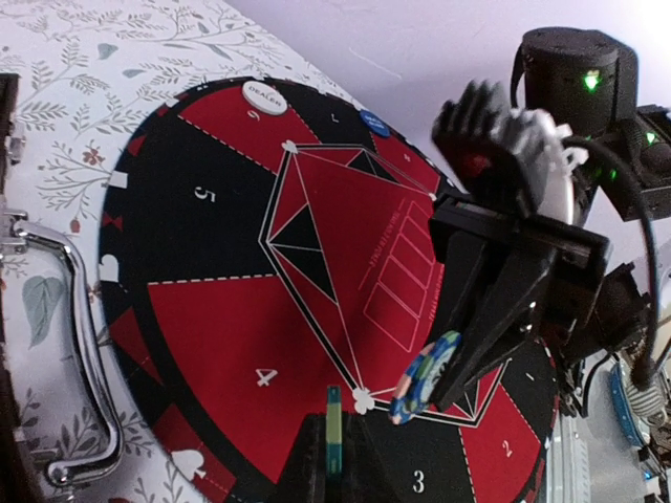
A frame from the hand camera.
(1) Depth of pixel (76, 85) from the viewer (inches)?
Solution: 7.4 inches.
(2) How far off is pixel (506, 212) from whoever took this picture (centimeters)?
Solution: 16.5 centimeters, roughly.
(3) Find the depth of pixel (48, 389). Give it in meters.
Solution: Roughly 0.103 meters from the viewpoint.
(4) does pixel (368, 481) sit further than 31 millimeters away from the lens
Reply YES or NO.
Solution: YES
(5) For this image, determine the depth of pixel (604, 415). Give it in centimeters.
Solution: Depth: 42.6 centimeters.
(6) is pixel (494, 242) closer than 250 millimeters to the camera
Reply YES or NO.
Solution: YES
